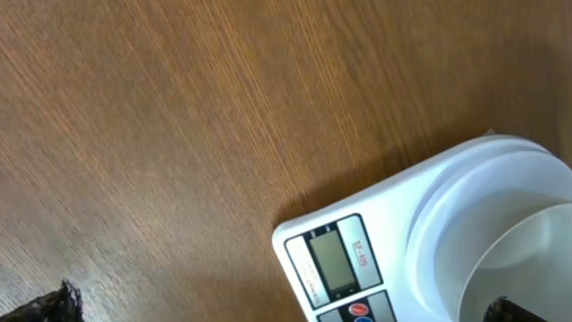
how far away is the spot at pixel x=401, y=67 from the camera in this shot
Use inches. About 11 in.
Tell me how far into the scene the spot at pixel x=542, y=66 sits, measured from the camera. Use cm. Depth: 31 cm.
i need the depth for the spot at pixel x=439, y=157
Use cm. Roughly 30 cm.
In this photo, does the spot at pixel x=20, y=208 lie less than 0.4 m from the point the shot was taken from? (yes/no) yes
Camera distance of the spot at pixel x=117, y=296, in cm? Maybe 29 cm.
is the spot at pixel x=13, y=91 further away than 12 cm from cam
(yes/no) yes
